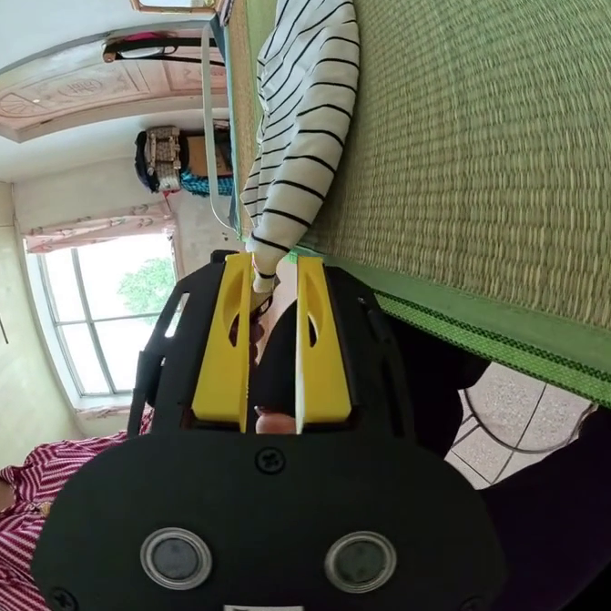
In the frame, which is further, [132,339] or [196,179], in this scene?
[132,339]

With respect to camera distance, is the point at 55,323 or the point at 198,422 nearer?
the point at 198,422

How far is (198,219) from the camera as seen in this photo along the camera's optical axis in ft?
7.244

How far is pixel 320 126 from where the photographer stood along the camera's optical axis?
0.140m

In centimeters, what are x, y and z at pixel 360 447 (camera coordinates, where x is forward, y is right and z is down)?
(5.4, 1.3, 3.2)

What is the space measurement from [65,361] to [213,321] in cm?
389.8

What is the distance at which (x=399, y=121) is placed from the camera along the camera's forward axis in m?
0.115

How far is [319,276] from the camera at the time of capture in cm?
10.5

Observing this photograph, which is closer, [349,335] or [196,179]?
[349,335]

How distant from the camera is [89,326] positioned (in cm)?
234.8

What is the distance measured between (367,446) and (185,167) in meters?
2.006

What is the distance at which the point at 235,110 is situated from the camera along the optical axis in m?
0.558

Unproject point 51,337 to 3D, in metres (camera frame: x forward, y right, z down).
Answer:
(2.129, -3.004, 0.538)

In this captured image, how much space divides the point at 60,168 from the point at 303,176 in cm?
289.4

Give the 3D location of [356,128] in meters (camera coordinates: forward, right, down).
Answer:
(0.150, 0.039, -0.120)

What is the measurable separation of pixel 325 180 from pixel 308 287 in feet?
0.294

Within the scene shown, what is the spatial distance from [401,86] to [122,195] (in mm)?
2645

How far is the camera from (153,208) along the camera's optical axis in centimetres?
199.4

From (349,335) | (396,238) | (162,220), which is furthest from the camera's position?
(162,220)

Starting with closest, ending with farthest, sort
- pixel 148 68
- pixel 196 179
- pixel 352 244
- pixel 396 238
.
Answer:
pixel 396 238 → pixel 352 244 → pixel 148 68 → pixel 196 179

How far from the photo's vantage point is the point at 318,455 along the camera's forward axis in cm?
5.2

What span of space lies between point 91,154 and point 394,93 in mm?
2606

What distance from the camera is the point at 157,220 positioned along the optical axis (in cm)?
200.0
